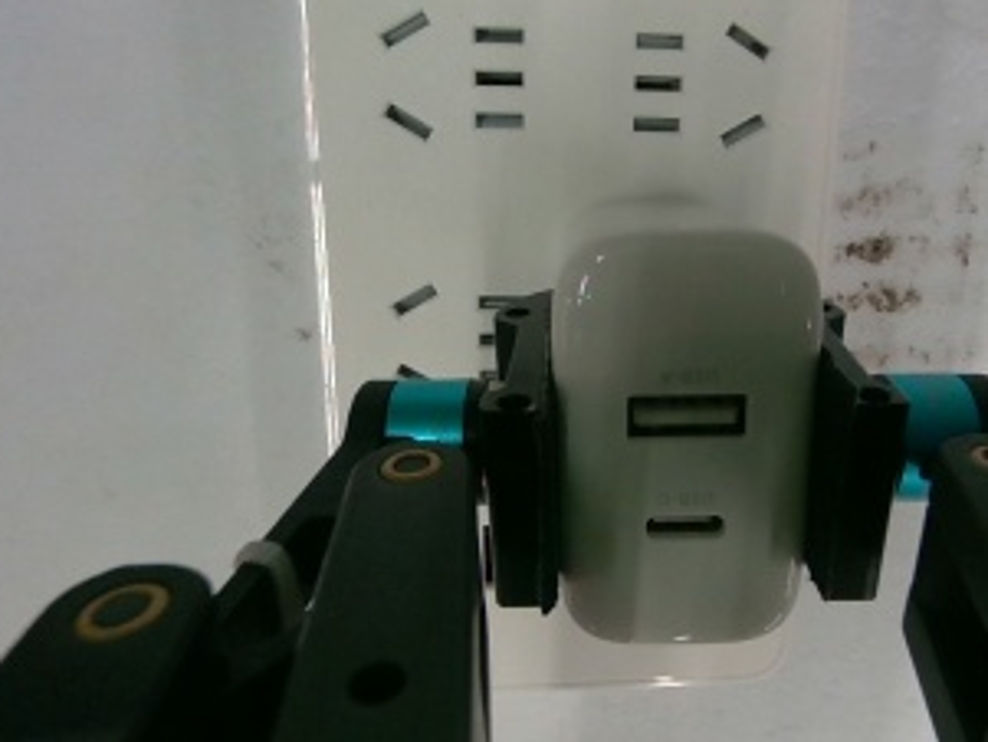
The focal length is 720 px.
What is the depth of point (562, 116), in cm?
11.4
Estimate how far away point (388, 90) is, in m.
0.112
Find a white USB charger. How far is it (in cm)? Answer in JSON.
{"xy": [687, 313], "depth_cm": 8.7}
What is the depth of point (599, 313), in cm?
8.7
